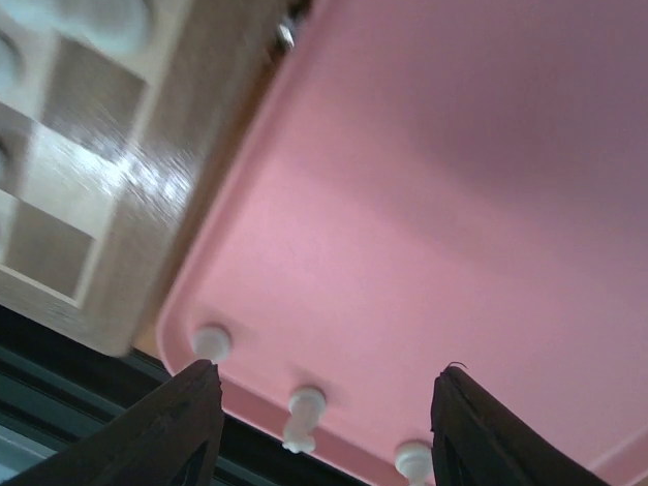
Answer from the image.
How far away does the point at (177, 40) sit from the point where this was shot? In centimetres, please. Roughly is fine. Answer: 12
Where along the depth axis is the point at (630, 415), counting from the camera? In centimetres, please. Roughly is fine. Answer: 18
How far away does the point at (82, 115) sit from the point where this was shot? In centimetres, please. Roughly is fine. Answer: 13
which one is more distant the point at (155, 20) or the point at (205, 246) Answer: point at (205, 246)
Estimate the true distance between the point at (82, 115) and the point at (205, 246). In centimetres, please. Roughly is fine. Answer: 6
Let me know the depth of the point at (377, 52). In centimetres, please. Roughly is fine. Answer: 14
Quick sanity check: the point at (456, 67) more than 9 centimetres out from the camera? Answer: yep
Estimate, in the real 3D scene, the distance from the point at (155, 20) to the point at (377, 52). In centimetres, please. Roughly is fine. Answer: 7
